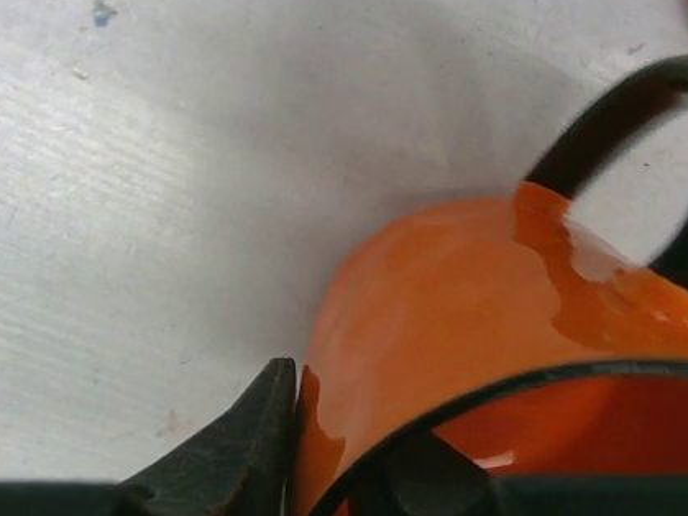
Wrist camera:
Between the spot at pixel column 156, row 133 and the spot at pixel column 260, row 322, the one lying at greater depth is the spot at pixel column 260, row 322.
As the crow flies, the spot at pixel column 89, row 322 to the spot at pixel column 370, row 207 is 7.8 centimeters.
The front-to-back separation from the spot at pixel column 105, row 89 back to the spot at pixel column 89, row 322 is 2.2 centimeters.
Relative to the camera, the spot at pixel column 138, row 33 sits at a depth of 14.0 centimeters.
Seen from the camera, the spot at pixel column 322, row 299 lies at a depth of 16.8 centimeters.
The depth of the spot at pixel column 370, row 207 is 16.2 centimeters.
